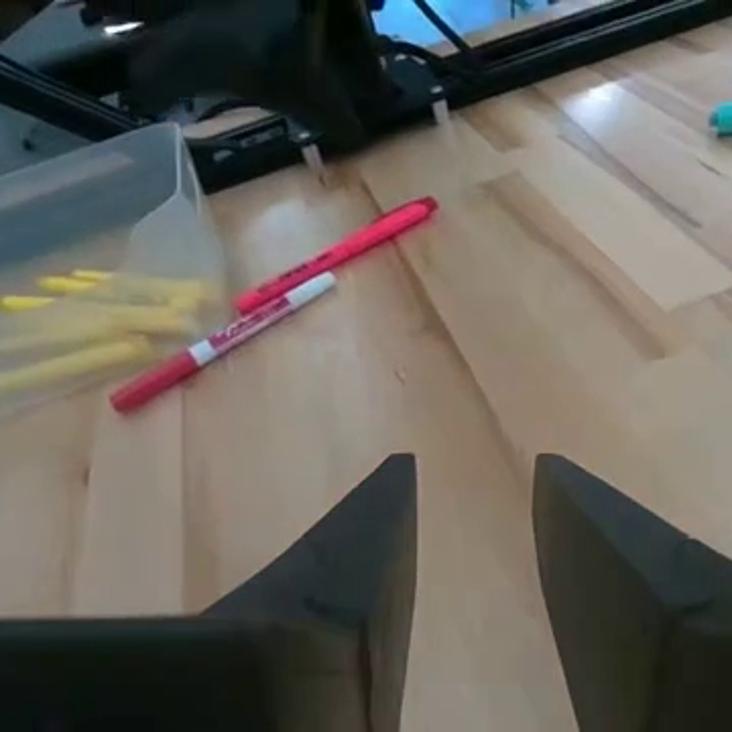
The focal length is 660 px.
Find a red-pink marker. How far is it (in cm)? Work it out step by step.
Pixel: (411, 214)
Opposite edges: (236, 306), (433, 201)
Span in the image = √((433 - 236)² + (306 - 201)²) = 223 px
Physical span ≈ 13.7 cm
Depth = focal length × physical span / span in the image = 660 × 13.7 / 223 = 40.5 cm
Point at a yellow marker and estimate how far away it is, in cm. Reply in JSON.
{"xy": [100, 356], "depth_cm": 36.0}
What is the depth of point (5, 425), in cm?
35.5
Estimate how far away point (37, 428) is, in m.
0.348
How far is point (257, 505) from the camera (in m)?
0.273
